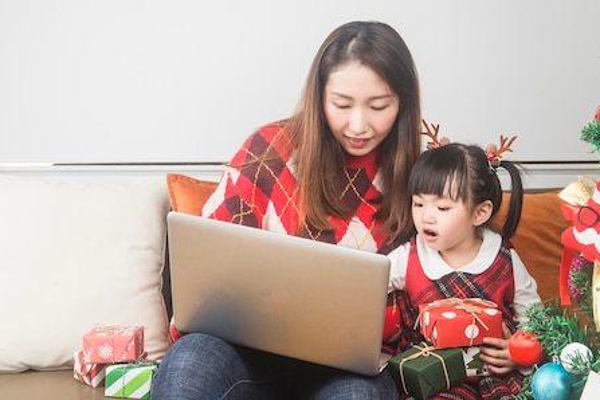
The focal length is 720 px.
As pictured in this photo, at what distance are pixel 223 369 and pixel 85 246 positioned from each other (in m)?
0.63

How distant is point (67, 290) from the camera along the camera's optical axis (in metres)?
1.66

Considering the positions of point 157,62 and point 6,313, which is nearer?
point 6,313

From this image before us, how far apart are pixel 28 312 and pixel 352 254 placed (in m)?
0.92

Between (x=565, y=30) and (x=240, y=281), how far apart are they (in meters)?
1.47

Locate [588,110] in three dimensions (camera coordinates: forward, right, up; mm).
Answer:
(2130, 866, 267)

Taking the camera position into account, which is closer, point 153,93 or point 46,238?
point 46,238

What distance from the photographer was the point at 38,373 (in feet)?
5.34

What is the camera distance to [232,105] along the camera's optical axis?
2.13 metres

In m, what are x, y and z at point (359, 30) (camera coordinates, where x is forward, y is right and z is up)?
(1.53, 0.13, 0.36)

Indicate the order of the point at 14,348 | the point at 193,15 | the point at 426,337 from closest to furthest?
the point at 426,337, the point at 14,348, the point at 193,15

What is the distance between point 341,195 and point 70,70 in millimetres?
1002

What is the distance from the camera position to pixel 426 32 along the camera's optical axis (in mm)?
2102

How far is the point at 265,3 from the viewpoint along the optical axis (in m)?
2.10

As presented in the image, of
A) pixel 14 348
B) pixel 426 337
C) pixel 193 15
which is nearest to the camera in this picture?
pixel 426 337

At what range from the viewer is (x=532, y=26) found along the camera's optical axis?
210 cm

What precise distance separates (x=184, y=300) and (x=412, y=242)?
0.53 m

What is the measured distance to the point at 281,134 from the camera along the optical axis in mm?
1613

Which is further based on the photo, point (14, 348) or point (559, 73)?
point (559, 73)

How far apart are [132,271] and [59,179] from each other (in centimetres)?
58

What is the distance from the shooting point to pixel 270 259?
1.07 m

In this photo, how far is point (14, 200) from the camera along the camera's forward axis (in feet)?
5.69

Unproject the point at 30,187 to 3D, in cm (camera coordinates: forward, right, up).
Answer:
(176, -64, 3)
